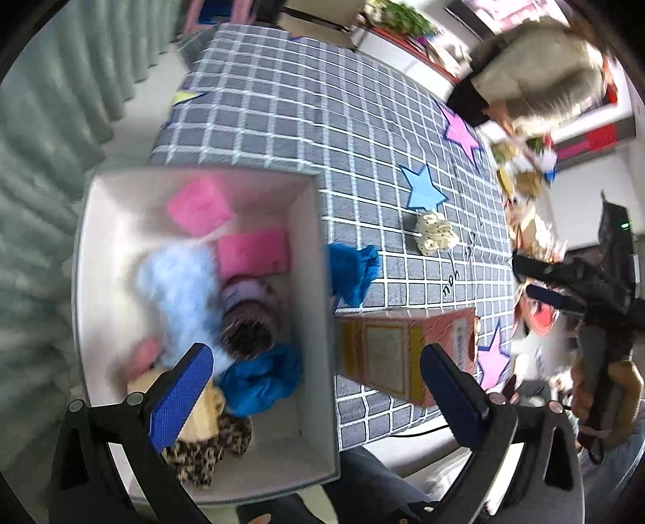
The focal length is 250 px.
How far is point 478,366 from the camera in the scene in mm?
469

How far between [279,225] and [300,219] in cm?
5.1

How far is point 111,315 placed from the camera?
19.8cm

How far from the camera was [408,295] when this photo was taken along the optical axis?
0.386m

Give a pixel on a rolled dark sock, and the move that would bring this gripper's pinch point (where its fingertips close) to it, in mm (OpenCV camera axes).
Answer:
(248, 327), offset (-60, 12, 79)

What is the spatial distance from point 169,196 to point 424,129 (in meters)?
0.574

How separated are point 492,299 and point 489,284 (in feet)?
0.137

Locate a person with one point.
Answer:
(532, 93)

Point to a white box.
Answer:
(319, 258)

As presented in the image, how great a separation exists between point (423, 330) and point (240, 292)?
171 mm

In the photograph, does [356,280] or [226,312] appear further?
[356,280]

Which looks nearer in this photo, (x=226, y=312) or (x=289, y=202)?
(x=226, y=312)

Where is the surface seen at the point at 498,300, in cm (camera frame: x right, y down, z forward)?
(50.1, 7.3, 54.5)

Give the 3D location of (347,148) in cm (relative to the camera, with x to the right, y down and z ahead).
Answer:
(5.1, -20.9, 37.2)

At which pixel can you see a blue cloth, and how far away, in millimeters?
(262,375), 231 millimeters

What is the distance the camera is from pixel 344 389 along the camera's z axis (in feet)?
1.024

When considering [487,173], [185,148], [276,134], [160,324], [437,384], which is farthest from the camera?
[487,173]

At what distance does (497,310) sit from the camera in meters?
0.538

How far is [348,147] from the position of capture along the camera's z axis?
37.3 centimetres

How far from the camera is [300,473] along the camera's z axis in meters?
0.184

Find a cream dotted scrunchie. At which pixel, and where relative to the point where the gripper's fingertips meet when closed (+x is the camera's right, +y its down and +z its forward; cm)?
[433, 234], offset (19.3, -10.1, 24.3)

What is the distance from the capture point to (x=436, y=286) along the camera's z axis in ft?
1.386

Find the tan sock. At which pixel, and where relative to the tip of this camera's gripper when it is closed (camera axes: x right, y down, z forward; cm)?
(202, 415), offset (-10.3, 9.2, 4.8)
